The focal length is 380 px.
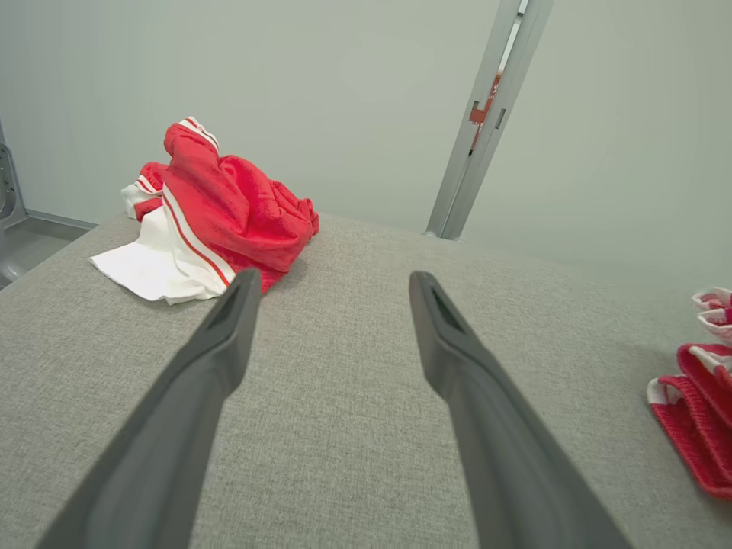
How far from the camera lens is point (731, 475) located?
21.9 centimetres

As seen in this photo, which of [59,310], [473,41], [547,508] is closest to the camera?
[547,508]

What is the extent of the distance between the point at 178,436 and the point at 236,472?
0.15 m

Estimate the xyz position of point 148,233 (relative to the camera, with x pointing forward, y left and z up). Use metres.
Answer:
(0.315, 0.195, 0.037)

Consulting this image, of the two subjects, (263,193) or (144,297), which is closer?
(144,297)

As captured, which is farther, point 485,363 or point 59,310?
point 59,310

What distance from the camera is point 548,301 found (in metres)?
0.39

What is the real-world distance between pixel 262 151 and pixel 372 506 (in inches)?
26.93

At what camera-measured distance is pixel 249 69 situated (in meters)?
0.65

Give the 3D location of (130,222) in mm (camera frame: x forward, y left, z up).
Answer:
(370, 250, 56)

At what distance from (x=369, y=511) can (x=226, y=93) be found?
72.1 centimetres

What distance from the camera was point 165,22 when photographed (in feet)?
2.01

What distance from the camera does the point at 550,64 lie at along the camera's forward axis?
2.094 ft

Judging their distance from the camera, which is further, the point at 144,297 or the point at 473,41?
the point at 473,41

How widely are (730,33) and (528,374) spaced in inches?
28.19

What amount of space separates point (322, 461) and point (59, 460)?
5.26 inches

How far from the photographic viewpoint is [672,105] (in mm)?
661

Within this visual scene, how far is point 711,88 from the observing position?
2.112ft

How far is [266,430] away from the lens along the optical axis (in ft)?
0.68

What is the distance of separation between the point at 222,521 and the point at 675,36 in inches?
34.02

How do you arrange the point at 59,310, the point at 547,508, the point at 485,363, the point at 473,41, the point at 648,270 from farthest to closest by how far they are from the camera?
the point at 648,270 → the point at 473,41 → the point at 59,310 → the point at 485,363 → the point at 547,508

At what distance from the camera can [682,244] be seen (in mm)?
790

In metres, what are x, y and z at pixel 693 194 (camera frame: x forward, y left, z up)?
(0.737, -0.608, 0.150)
